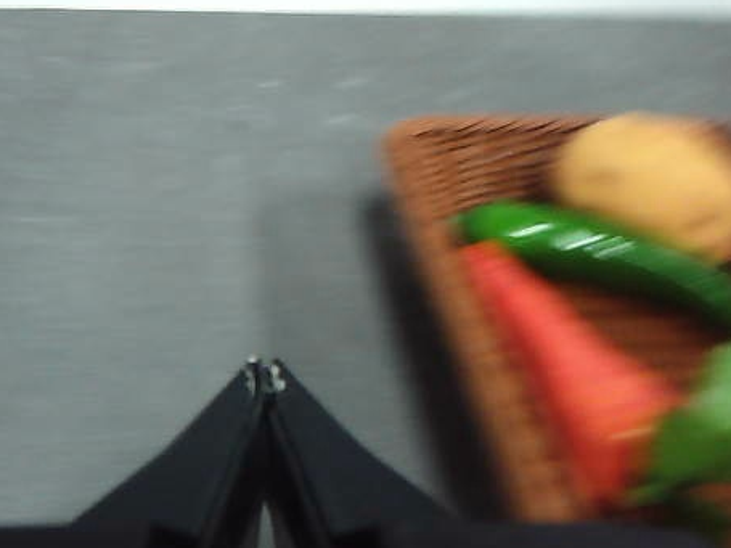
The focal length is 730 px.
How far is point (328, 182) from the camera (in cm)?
44.4
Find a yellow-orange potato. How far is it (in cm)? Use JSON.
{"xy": [662, 179], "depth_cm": 32.4}
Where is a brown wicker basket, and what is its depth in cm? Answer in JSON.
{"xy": [460, 318], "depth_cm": 25.0}
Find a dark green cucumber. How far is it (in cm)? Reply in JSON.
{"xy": [606, 256], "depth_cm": 32.4}
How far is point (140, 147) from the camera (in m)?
0.474
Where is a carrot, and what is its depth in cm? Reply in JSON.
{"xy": [566, 365], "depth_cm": 25.5}
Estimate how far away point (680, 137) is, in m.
0.337
